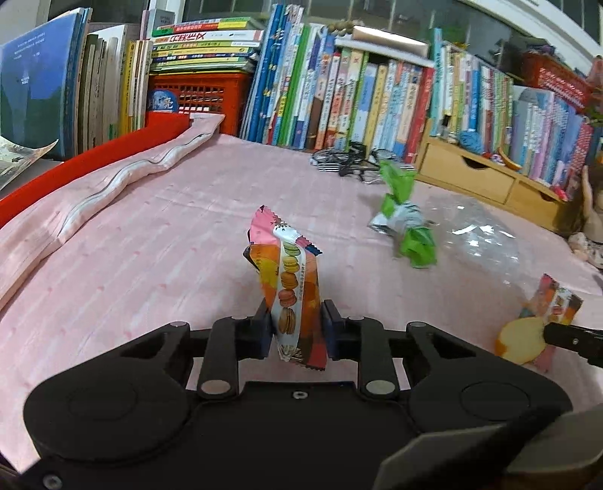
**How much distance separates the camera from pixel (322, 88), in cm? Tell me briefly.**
Close to 51 cm.

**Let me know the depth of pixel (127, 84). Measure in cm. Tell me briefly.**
The camera is 40 cm from pixel (127, 84).

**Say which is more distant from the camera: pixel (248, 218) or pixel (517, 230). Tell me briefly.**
Pixel (517, 230) is further.

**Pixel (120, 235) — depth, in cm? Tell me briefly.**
22 cm.

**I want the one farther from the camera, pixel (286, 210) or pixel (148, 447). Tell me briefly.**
Pixel (286, 210).

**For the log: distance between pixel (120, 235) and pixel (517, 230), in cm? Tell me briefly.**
I get 61 cm.

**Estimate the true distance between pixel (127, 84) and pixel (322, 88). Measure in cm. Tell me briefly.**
Best guess: 39 cm.

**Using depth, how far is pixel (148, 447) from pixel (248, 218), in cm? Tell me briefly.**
Around 25 cm, point to point.

